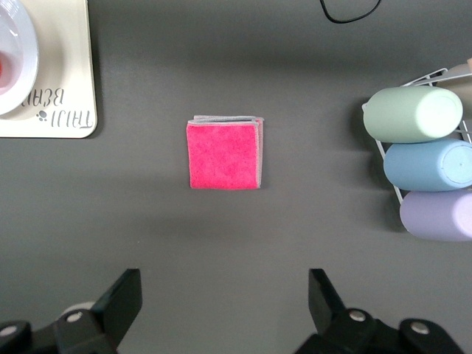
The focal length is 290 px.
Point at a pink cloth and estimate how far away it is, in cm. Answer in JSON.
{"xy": [225, 144], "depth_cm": 47.6}
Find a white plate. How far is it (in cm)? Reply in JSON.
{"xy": [18, 40], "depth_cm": 48.2}
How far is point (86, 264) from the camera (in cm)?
55.7
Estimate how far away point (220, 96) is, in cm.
47.6
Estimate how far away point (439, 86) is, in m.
0.379
